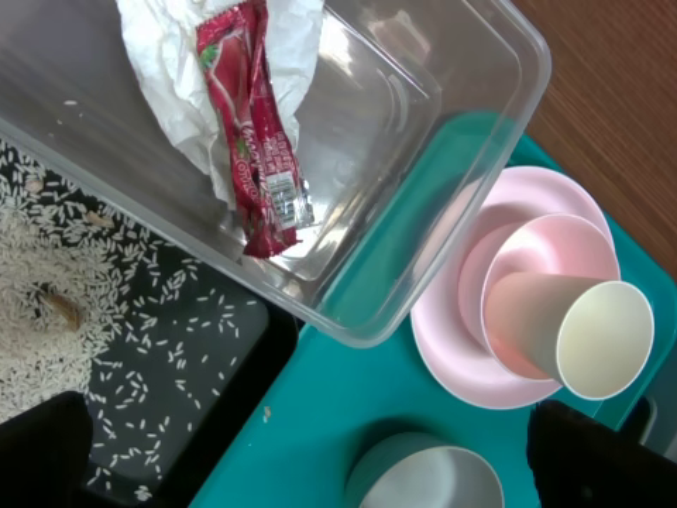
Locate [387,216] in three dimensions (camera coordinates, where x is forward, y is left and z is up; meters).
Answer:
(0.318, -0.033, 0.026)

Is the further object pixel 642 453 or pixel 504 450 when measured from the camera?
pixel 504 450

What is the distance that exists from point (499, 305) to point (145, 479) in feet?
0.898

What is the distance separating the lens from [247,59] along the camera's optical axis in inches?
9.42

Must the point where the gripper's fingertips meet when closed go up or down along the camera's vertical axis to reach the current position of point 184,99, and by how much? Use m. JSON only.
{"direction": "up", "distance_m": 0.120}

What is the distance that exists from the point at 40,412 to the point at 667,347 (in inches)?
19.33

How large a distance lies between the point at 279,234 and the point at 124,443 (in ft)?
0.573

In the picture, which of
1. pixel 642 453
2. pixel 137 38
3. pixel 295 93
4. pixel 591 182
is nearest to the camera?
pixel 642 453

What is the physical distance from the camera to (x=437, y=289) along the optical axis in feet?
1.142

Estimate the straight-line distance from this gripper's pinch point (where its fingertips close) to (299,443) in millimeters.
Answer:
261

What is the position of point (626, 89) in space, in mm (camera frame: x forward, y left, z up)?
(394, -240, 137)

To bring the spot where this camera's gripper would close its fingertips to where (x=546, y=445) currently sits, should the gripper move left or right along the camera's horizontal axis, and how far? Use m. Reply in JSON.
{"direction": "right", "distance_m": 0.047}

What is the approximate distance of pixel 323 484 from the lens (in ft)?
1.128

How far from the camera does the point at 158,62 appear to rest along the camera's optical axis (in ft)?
0.792

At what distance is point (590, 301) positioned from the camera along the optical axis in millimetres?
282

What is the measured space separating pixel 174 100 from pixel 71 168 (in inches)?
3.21

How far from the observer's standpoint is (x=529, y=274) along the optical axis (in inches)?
13.32

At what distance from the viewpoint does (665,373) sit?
16.41 inches

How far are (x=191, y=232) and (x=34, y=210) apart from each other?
9.0 cm

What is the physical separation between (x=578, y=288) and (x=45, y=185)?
323 mm

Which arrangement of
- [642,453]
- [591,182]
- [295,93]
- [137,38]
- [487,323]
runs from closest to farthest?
1. [642,453]
2. [137,38]
3. [295,93]
4. [487,323]
5. [591,182]

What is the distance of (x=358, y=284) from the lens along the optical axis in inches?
12.13

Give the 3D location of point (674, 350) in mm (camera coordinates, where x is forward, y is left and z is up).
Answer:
(421, -298, -86)

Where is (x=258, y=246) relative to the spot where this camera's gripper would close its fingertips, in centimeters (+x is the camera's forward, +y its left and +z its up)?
(16.5, 3.9, 3.9)

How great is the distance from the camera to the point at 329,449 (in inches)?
13.44

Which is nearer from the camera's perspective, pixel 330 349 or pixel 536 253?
pixel 330 349

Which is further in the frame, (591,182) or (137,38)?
(591,182)
